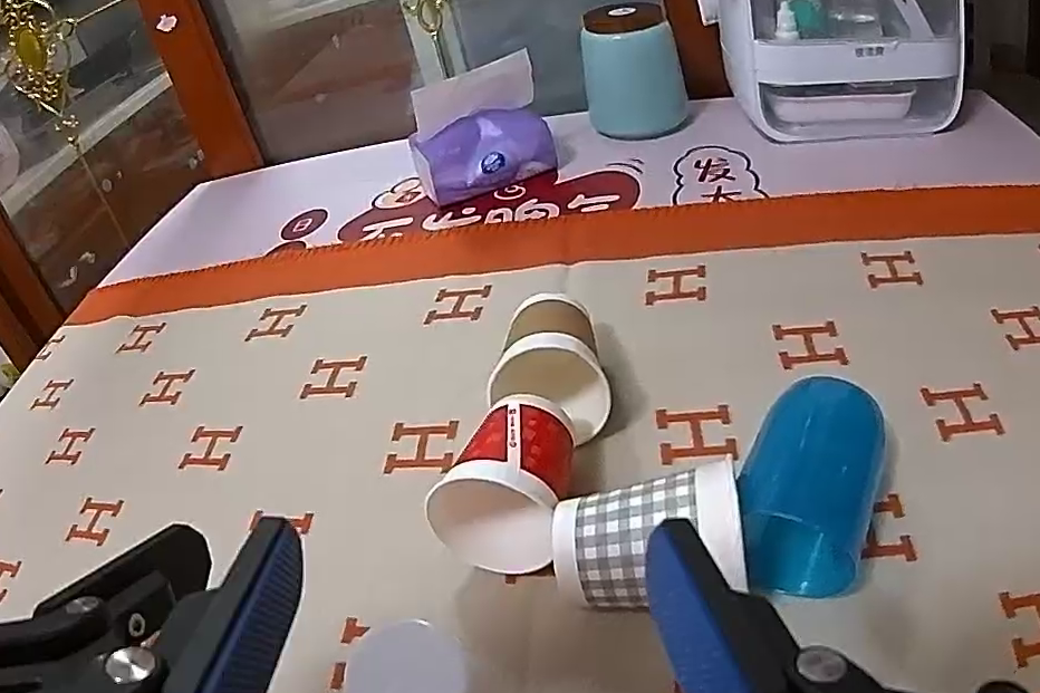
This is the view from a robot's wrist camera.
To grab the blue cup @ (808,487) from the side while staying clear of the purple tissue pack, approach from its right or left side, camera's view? right
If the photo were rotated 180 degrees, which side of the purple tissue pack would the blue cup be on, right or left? left
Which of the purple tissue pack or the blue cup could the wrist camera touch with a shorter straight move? the blue cup
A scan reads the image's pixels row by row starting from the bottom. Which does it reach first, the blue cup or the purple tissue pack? the blue cup
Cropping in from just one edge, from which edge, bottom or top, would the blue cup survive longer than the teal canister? top
